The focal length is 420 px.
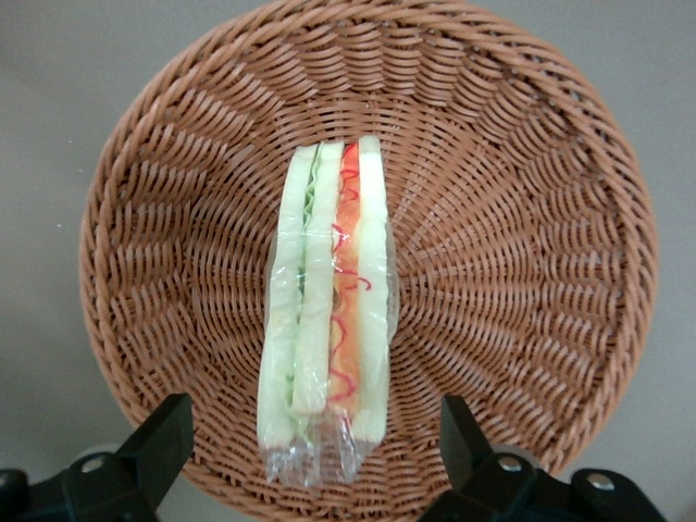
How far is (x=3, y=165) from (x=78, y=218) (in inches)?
2.07

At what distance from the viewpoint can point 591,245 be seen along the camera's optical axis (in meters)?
0.22

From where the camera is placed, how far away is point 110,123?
9.94 inches

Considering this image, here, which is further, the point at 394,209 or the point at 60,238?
the point at 60,238

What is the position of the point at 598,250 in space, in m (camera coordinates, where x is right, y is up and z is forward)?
(0.129, 0.008, 0.219)

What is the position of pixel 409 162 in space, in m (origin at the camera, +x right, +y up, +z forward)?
(0.034, 0.060, 0.243)

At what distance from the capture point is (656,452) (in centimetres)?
29.7

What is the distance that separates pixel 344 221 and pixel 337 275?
0.03 metres

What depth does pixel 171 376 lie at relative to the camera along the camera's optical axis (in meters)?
0.25

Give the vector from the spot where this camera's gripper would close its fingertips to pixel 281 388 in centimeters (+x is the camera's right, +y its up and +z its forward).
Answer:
(-1.3, 0.8, -1.1)

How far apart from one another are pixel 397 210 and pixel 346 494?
17.7 cm

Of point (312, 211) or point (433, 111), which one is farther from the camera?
point (433, 111)

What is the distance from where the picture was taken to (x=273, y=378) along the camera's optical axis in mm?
155

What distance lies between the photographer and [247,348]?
0.886 feet

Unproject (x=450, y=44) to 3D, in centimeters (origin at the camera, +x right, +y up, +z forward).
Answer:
(4.6, 10.2, 19.2)

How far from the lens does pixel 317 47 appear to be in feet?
0.66

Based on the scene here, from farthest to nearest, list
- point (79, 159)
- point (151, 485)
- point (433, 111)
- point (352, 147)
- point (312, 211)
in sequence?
point (79, 159), point (433, 111), point (352, 147), point (312, 211), point (151, 485)

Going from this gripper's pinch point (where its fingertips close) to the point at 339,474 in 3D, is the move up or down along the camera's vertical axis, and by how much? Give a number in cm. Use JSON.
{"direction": "down", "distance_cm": 2.4}

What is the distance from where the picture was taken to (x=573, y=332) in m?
0.24

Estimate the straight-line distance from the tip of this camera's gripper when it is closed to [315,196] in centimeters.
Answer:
9.2

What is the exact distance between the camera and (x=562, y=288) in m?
0.24

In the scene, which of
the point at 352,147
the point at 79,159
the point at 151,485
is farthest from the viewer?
the point at 79,159

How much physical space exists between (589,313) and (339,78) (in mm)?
186

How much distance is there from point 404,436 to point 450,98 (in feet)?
0.69

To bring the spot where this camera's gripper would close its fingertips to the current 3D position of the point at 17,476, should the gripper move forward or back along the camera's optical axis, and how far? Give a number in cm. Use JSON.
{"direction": "back", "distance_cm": 5.7}

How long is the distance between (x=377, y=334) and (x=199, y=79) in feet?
0.47

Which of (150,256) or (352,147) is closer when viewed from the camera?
(352,147)
